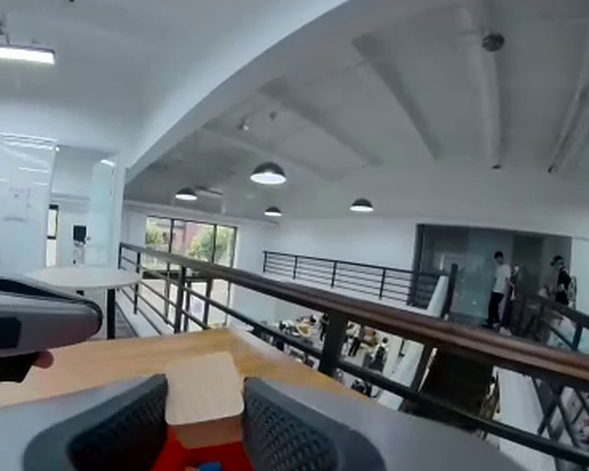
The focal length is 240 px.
- lens-to-point at 55,201 distance: 400 centimeters
- the point at 302,211 distance from viewpoint: 799 centimeters
- which farther the point at 166,71 vs the point at 260,257: The point at 260,257
